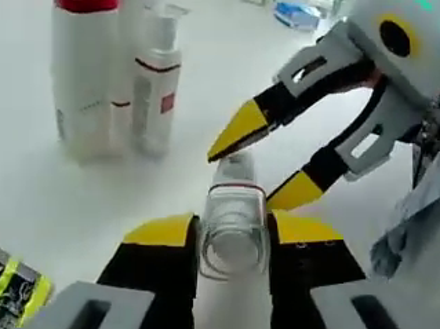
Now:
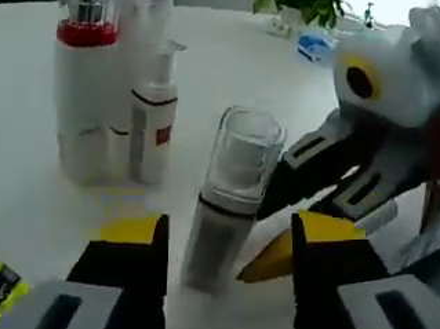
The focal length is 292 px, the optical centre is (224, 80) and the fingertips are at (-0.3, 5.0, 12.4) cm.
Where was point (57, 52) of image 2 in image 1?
[55, 21]
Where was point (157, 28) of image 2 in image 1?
out of view
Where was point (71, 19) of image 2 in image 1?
out of view
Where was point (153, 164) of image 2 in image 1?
[158, 134]
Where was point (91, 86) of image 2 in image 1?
[92, 55]
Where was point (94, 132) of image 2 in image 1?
[96, 106]
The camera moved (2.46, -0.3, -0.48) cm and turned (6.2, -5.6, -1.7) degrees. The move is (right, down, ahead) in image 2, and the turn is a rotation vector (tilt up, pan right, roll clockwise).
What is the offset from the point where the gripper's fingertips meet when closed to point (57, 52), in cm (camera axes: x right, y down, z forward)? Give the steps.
Match in image 1: (55, 21)
Lens distortion: large, but it mostly cancels out here
Corrected for the turn = (55, 21) rotated by (-6.2, 5.6, 1.7) degrees = (95, 51)
Shift in x = 95 − 57 = 38 px
Pixels from centre = 95 − 224 = -129 px
Depth = (focal length × move right − pixels from centre × move ahead) / shift = (292 × 2.46 − (-129) × (-0.48)) / 38 = (718.32 − 61.92) / 38 = 656.4 / 38 = 17.3 cm
Right of the camera ≈ -11.3 cm
Down from the camera ≈ -1.9 cm
Offset = (right, down, depth) − fingertips = (-11.3, -1.9, 17.3) − (-0.3, 5.0, 12.4) = (-11.0, -6.9, 4.9) cm
Would closing now pinch that exact spot? no
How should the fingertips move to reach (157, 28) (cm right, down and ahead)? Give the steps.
Match in image 1: out of view, so can't triangulate
Estimated depth ≈ 21.6 cm
Right of the camera ≈ -5.1 cm
Down from the camera ≈ -4.0 cm
Offset = (right, down, depth) − fingertips = (-5.1, -4.0, 21.6) − (-0.3, 5.0, 12.4) = (-4.8, -9.0, 9.2) cm
Would closing now pinch that exact spot? no
